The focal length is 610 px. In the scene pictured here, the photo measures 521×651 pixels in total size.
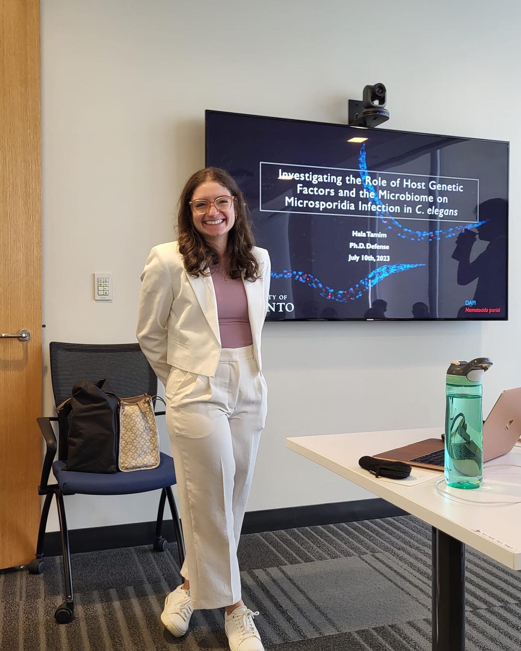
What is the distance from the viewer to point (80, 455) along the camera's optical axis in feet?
8.12

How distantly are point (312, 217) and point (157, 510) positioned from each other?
1.67 metres

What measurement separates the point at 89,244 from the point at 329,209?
1.23 m

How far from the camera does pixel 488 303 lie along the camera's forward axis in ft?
11.4

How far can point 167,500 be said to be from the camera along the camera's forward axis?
3029 millimetres

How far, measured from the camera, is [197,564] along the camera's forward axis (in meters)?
2.03

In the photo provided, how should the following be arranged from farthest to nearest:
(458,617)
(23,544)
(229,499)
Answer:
(23,544)
(229,499)
(458,617)

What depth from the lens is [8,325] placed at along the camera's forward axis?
8.86 ft

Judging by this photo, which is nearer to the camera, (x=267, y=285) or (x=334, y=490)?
(x=267, y=285)

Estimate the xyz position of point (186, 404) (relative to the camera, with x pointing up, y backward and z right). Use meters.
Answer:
(-0.26, -2.02, -0.24)

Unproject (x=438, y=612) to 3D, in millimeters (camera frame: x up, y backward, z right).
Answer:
(-638, -1362, 396)

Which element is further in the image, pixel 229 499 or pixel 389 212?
pixel 389 212

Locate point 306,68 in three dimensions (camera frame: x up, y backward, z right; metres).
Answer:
(1.35, -3.22, 0.24)

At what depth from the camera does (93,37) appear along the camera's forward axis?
287 centimetres

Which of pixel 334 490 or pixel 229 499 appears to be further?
pixel 334 490

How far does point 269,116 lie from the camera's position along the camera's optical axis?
3.11m

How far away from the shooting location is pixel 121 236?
2.95 m

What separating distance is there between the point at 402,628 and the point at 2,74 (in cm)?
276

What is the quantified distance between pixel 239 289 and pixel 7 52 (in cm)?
156

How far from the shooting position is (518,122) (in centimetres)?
365

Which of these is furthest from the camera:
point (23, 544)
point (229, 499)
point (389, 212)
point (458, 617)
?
point (389, 212)

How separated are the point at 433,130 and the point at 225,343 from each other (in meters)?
2.13

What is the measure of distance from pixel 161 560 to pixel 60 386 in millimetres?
920
